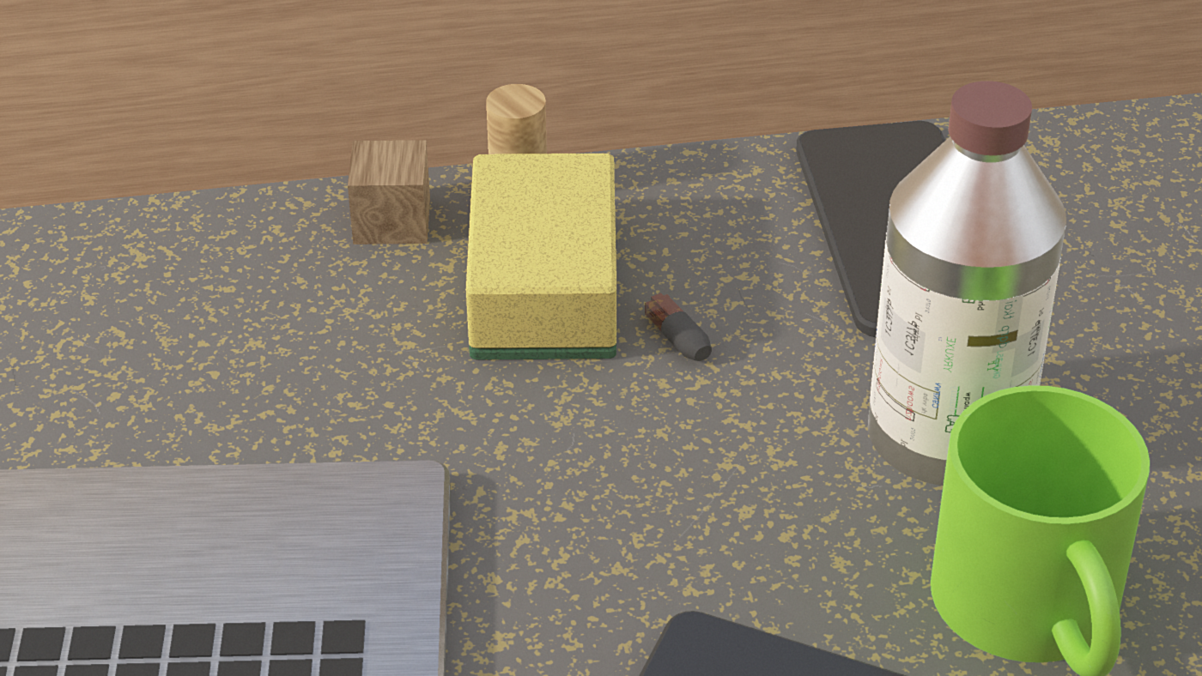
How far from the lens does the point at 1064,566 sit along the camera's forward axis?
845 mm

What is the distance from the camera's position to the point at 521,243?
3.307 ft

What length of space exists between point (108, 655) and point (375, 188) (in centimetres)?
27.5

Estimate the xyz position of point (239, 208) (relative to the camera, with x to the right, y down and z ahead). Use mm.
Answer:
(-171, -61, 1093)

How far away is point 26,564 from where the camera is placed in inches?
35.58

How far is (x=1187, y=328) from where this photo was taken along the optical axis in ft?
3.36

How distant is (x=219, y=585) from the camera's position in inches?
35.23

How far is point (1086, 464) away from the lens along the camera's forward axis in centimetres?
89.7

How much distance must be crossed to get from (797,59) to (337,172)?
315mm

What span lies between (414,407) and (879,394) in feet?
0.65

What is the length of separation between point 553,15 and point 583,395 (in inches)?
21.23

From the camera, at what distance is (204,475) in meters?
0.94

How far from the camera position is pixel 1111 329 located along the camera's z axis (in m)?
1.02

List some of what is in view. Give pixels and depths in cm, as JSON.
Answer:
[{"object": "sponge", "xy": [542, 257], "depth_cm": 100.0}, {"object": "plug", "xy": [678, 328], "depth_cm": 100.9}]

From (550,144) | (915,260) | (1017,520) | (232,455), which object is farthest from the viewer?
(550,144)

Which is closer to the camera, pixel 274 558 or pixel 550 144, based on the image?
pixel 274 558

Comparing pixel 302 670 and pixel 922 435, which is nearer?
pixel 302 670

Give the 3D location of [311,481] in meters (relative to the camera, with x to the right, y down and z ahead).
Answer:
(-0.118, 0.058, 0.938)
